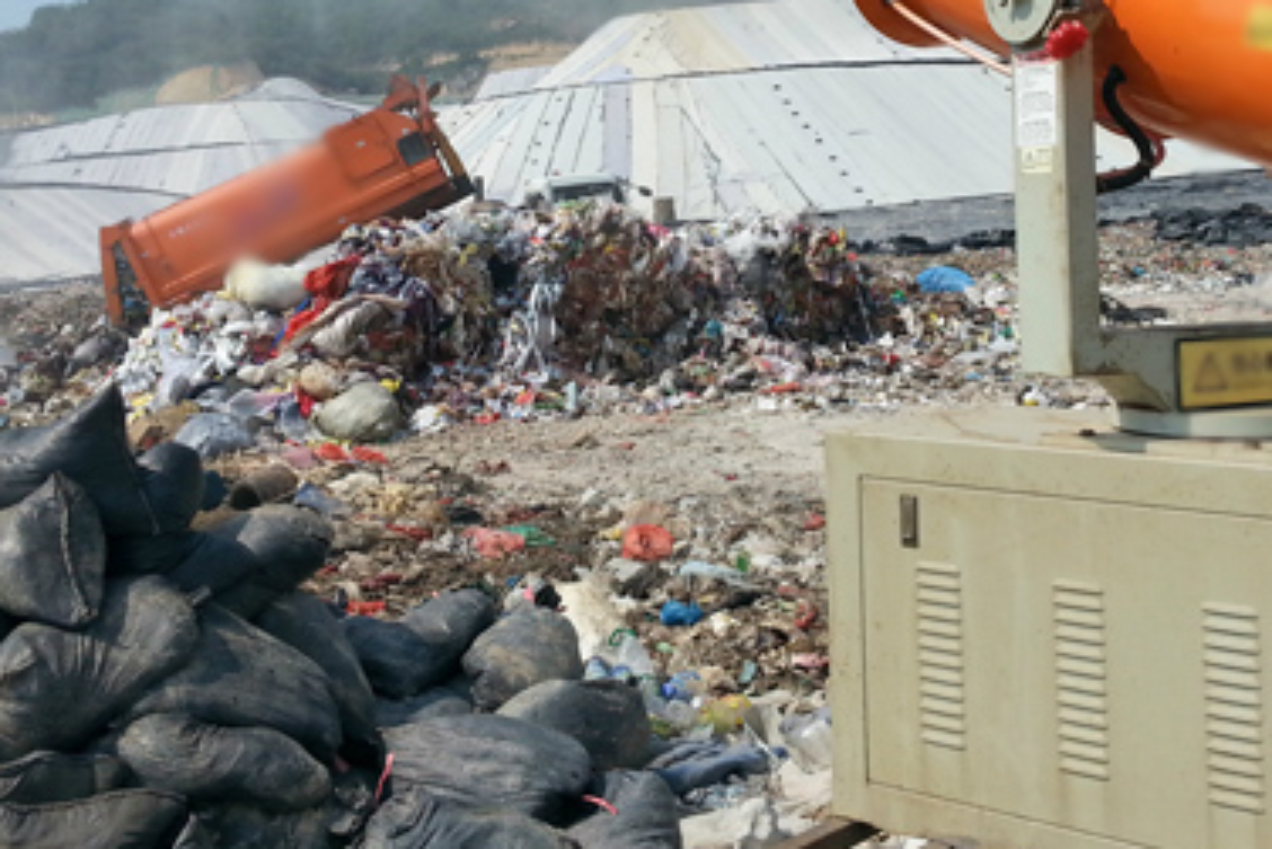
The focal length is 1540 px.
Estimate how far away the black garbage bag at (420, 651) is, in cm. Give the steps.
Edge pixels: (351, 644), (498, 607)
Actual size ≈ 38.5 cm
Size in pixels = √((498 − 351)² + (644 − 607)²) = 152 px
Distance = focal length × actual size ÷ size in pixels = 1540 × 38.5 ÷ 152 = 390.1 cm
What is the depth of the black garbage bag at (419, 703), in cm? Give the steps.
Edge pixels: (375, 716), (469, 692)
Actual size ≈ 23.4 cm
Size in pixels = √((469 − 375)² + (716 − 692)²) = 97 px
Distance = focal length × actual size ÷ size in pixels = 1540 × 23.4 ÷ 97 = 371.5 cm
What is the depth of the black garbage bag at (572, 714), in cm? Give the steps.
Edge pixels: (495, 710), (648, 712)
Actual size ≈ 36.0 cm
Size in pixels = √((648 − 495)² + (712 − 710)²) = 153 px
Distance = focal length × actual size ÷ size in pixels = 1540 × 36.0 ÷ 153 = 362.4 cm
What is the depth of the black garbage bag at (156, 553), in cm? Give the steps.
Edge pixels: (108, 552), (203, 541)
Actual size ≈ 20.9 cm
Size in pixels = √((203 − 108)² + (552 − 541)²) = 96 px
Distance = focal length × actual size ÷ size in pixels = 1540 × 20.9 ÷ 96 = 335.3 cm
